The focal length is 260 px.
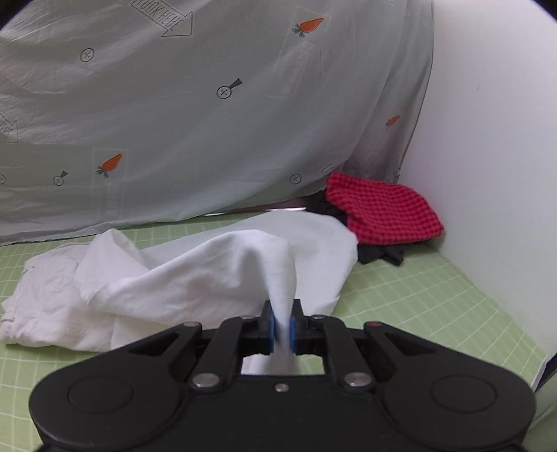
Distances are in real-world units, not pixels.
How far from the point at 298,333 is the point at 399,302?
38.2 centimetres

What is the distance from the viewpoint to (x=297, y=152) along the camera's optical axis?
0.55 meters

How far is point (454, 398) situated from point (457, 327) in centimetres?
43.9

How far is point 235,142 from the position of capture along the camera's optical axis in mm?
485

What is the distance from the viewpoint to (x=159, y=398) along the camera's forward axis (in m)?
0.04

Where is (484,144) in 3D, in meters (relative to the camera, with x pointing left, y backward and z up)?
(-0.444, -0.419, 0.216)

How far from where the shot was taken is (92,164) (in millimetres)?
395

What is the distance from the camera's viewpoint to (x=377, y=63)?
45.6 cm

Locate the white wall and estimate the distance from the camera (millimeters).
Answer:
[487,139], 407 millimeters

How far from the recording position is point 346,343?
7.5 cm

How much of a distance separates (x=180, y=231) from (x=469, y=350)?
0.59 m

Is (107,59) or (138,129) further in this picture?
(138,129)

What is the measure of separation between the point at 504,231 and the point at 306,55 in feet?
1.78

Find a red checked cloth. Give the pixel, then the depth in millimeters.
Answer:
(383,212), 554 millimeters

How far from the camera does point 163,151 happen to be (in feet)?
1.45

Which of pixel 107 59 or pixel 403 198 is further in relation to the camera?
pixel 403 198

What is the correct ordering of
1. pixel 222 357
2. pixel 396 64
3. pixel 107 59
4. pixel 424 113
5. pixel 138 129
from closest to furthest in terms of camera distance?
pixel 222 357 → pixel 107 59 → pixel 138 129 → pixel 396 64 → pixel 424 113

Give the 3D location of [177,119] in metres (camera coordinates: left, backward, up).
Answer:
(0.198, -0.413, 0.225)

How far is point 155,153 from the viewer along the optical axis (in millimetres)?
439
